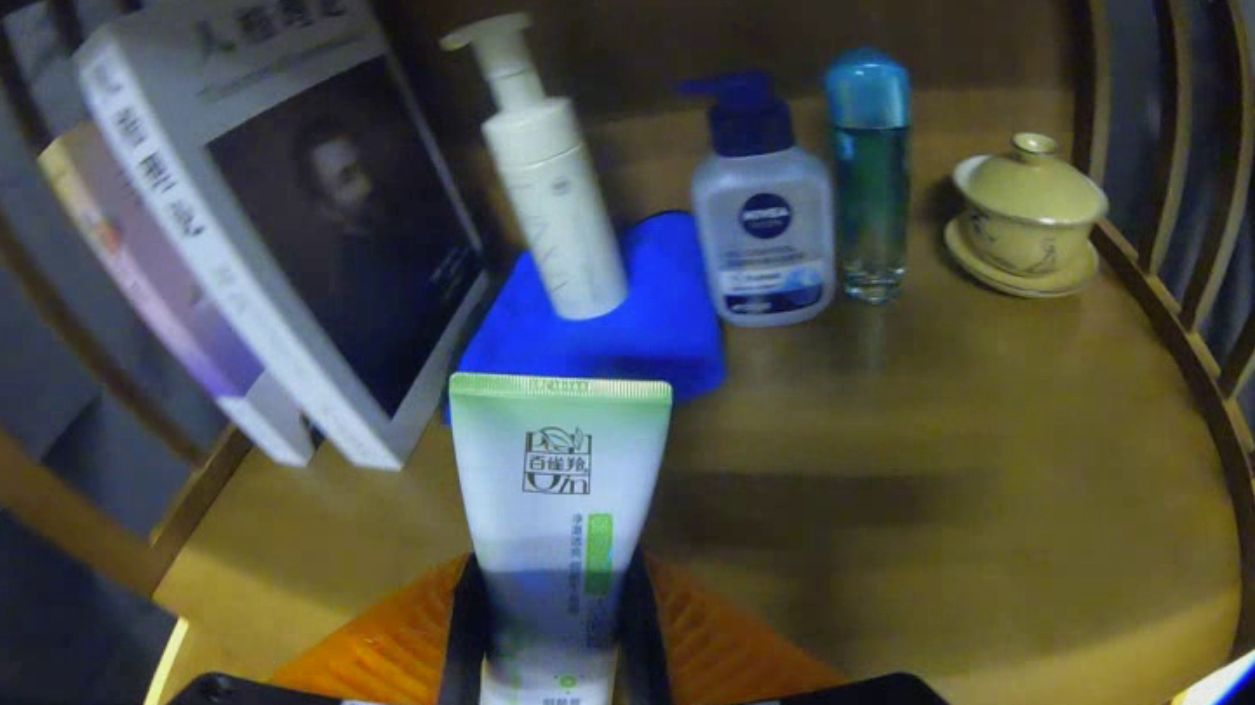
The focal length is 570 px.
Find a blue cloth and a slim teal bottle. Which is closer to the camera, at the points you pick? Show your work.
Blue cloth: pixel (657, 322), depth ≈ 26.6 cm
Slim teal bottle: pixel (869, 174), depth ≈ 21.1 cm
Compare the depths: 21.1 < 26.6
Answer: slim teal bottle
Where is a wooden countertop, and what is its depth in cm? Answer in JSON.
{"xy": [970, 523], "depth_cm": 15.8}
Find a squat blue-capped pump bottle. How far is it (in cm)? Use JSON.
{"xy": [765, 218], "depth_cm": 22.5}
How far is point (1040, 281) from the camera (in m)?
0.208
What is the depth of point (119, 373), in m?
0.237
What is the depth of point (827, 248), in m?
0.235
